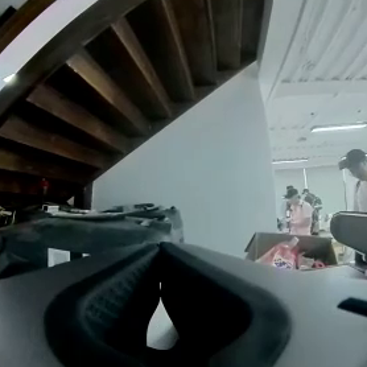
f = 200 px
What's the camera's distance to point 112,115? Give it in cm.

I'd say 142.1 centimetres.

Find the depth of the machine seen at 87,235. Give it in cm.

Approximately 60.8 centimetres.

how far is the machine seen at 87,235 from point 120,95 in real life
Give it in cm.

Roughly 110.2 centimetres in a straight line.

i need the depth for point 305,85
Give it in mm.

2552 millimetres from the camera.

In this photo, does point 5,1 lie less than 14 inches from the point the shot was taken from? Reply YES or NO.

NO

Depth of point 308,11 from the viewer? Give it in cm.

Looks like 108.8 centimetres.

